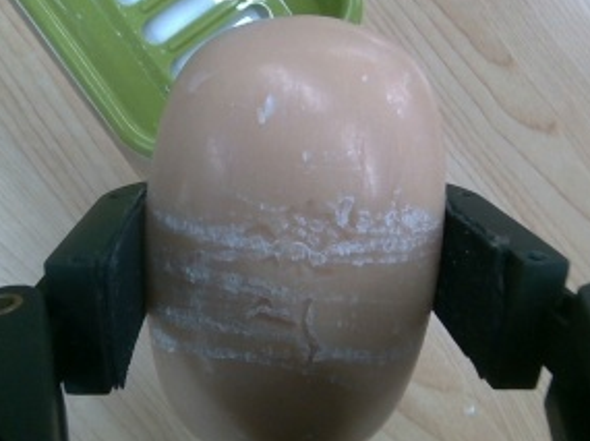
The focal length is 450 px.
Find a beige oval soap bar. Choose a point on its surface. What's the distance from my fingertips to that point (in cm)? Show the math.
Where the fingertips would meet: pixel (295, 235), depth ≈ 11.2 cm
Beige oval soap bar: pixel (295, 181), depth ≈ 7.5 cm
Forward = object depth − fingertip depth = 7.5 − 11.2 = -3.7 cm
Right of the fingertips ≈ -0.3 cm
Down from the fingertips ≈ -1.2 cm
Total distance = √(forward² + right² + down²) = √((-3.7)² + (-0.3)² + (-1.2)²) = 3.9 cm
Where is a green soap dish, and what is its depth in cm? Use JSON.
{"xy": [125, 9], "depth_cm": 16.6}
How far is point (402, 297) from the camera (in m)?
0.082
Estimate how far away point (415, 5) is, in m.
0.178
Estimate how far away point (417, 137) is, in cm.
8.0
